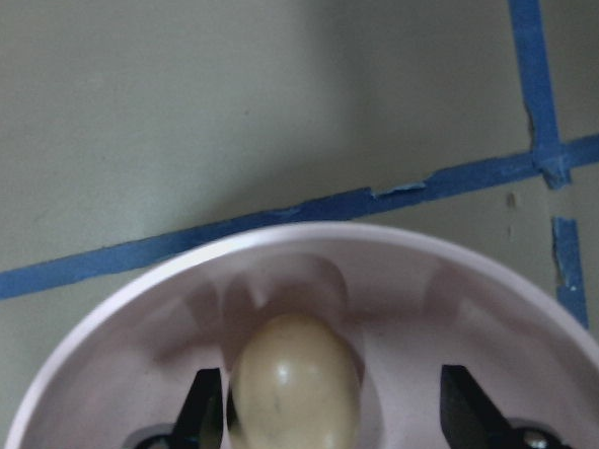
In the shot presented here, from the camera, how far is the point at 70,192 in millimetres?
162

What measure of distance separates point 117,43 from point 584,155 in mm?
163

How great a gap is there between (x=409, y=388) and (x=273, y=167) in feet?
0.302

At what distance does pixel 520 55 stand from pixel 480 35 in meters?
0.015

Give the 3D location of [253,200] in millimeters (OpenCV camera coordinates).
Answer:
(-16, -8, 163)

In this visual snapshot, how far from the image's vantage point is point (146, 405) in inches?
6.02

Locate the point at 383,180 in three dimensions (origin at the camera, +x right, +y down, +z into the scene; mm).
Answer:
(29, -15, 163)

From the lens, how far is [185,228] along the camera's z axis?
0.541ft

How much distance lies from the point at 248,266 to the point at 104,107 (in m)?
0.073

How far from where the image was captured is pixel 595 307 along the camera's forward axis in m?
0.172

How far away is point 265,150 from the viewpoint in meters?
0.160

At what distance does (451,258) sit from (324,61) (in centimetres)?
7.7

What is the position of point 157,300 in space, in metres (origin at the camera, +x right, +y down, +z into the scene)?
(-0.041, 0.022, 0.135)

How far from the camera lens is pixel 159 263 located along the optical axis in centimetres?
16.7

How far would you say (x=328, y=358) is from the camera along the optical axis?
141mm

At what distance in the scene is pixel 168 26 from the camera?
0.499 ft

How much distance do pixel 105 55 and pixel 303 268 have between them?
0.314 feet

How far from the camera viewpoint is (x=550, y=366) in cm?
15.7
